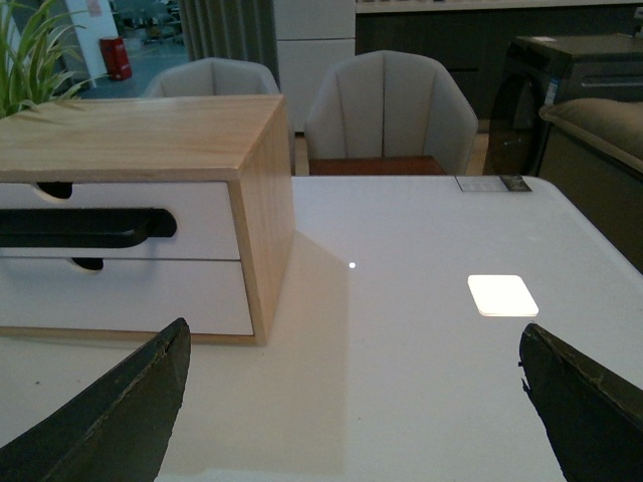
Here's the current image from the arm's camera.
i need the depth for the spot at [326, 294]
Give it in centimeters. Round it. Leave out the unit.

53

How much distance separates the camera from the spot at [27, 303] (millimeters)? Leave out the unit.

430

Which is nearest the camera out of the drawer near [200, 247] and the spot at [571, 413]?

spot at [571, 413]

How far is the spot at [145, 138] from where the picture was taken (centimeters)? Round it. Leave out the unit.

40

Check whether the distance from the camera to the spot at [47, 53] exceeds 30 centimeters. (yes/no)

Yes

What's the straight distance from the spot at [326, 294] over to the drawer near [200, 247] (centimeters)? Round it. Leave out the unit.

21

